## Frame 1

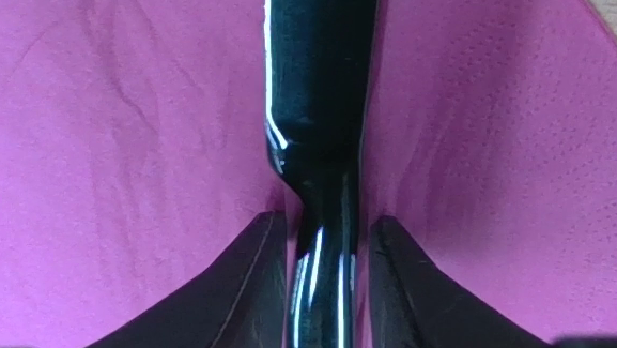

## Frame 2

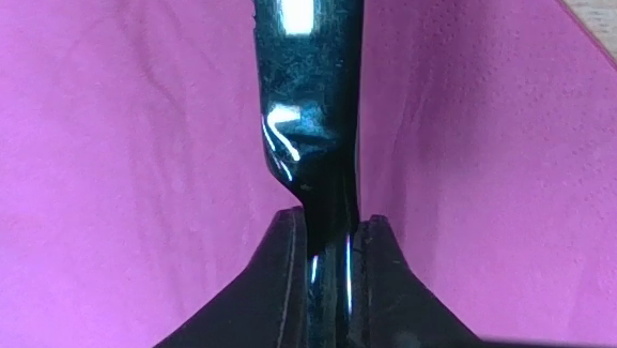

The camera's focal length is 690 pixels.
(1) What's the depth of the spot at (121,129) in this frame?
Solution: 17.1 centimetres.
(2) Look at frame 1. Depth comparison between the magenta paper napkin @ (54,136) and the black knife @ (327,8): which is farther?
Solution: The magenta paper napkin.
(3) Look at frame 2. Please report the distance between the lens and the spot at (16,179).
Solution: 18.4 centimetres.
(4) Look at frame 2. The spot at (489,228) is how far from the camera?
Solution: 17.3 centimetres.
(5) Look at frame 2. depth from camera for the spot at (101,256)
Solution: 19.6 centimetres.
